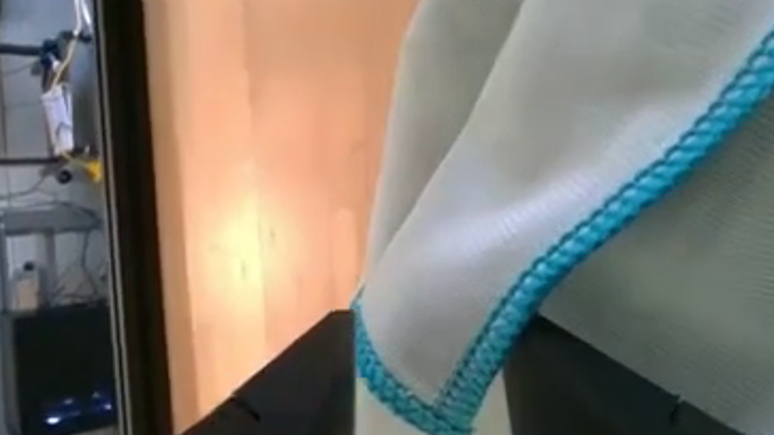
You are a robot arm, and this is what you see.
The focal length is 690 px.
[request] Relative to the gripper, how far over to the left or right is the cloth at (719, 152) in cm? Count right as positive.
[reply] 4.2
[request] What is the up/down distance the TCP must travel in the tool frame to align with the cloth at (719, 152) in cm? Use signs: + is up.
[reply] 3.0
